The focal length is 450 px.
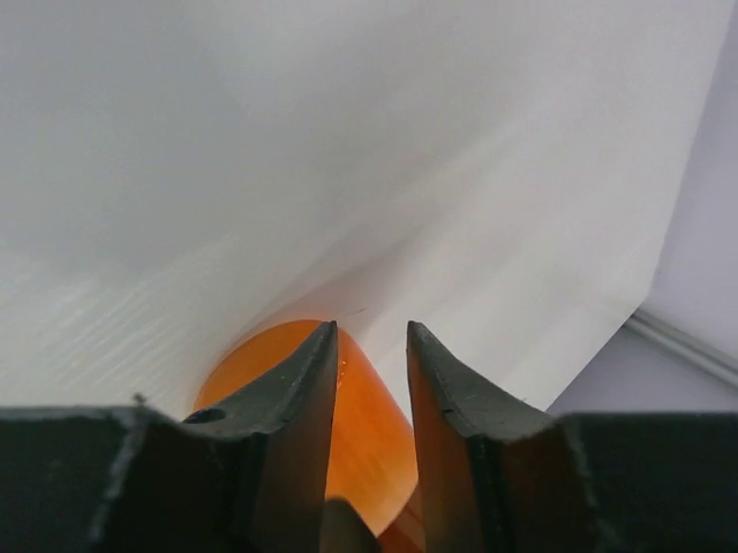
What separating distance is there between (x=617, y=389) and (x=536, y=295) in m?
0.39

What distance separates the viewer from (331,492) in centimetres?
15.0

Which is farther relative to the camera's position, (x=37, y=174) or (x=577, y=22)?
(x=577, y=22)

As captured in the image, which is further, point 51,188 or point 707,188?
point 707,188

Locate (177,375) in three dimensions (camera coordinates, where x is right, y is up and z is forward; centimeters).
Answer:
(-7.8, -3.8, 17.8)

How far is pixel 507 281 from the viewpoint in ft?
1.08

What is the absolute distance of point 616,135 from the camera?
0.33 metres

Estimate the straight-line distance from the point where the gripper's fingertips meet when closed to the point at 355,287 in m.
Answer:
0.07

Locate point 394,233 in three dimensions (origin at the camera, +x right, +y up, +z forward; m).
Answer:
(0.010, 0.023, 0.223)

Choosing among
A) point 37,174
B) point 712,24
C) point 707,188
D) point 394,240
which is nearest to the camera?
point 37,174

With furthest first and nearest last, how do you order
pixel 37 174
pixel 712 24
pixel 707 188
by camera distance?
1. pixel 707 188
2. pixel 712 24
3. pixel 37 174

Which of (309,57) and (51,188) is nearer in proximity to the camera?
(51,188)

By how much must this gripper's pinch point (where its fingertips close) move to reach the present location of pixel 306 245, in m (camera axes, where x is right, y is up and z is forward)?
(-0.027, 0.031, 0.040)

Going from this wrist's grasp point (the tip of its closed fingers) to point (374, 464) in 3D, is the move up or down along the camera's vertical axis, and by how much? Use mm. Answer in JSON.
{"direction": "down", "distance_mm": 50}

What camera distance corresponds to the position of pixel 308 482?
8.5 centimetres

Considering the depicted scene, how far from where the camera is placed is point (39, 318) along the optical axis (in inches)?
5.33

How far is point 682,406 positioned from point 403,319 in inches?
22.22

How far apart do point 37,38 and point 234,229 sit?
0.08 metres

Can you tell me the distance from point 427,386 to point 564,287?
1.171 ft

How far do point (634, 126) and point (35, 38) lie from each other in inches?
14.58

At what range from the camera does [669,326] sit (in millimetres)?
665

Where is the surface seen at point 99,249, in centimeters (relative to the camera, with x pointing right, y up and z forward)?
(-8.4, 0.9, 13.7)

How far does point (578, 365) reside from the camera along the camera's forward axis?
0.57 metres

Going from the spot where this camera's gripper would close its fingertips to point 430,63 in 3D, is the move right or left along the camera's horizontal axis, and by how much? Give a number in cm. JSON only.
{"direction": "right", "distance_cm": 2.5}

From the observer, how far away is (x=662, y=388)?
0.64 meters

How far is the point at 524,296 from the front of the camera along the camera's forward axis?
0.36m

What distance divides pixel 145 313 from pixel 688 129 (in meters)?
0.48
